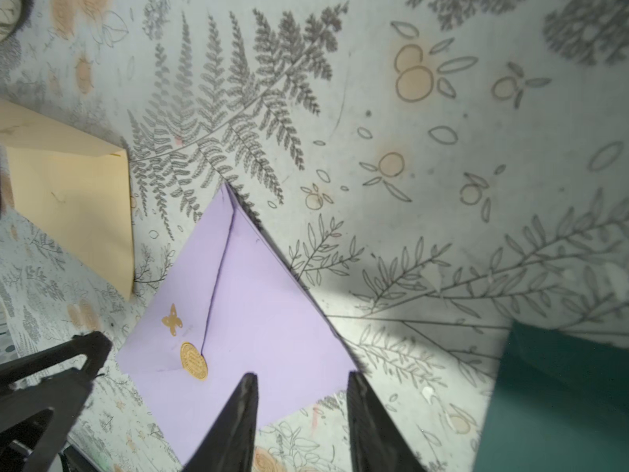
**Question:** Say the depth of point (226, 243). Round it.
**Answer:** Roughly 14 centimeters.

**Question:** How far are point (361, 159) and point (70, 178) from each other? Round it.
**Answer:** Roughly 24 centimeters.

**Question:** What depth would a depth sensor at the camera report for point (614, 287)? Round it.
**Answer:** Roughly 8 centimeters.

